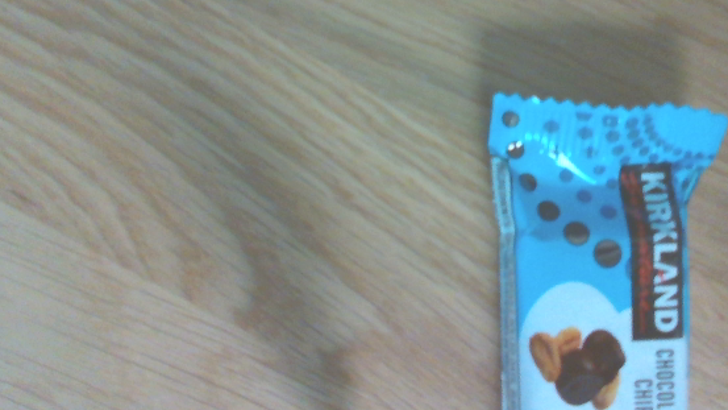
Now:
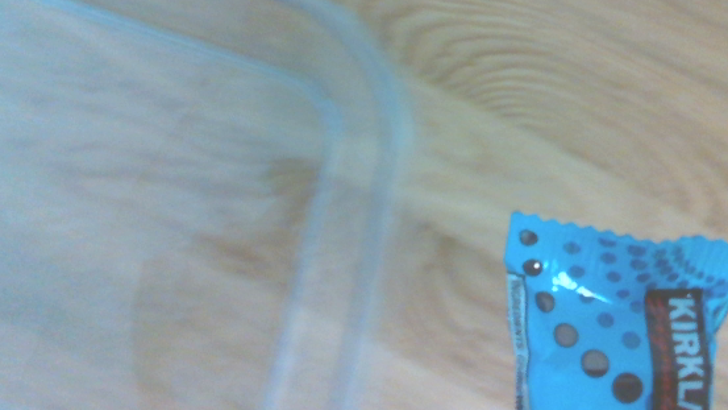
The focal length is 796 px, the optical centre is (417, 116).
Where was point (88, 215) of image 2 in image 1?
out of view
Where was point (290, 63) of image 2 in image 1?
out of view
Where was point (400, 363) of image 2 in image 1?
out of view
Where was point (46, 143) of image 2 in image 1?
out of view
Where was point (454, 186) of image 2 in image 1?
out of view
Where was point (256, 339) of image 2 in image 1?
out of view
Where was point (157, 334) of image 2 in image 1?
out of view
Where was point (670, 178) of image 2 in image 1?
[189, 227]
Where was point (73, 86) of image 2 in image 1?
out of view
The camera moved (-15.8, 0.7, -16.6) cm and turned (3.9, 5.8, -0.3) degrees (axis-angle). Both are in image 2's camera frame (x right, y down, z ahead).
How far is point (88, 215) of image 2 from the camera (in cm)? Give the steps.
In image 1: out of view, so can't triangulate
Depth ≈ 28.1 cm
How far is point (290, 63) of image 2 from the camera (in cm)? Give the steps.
In image 1: out of view, so can't triangulate
Depth ≈ 29.4 cm
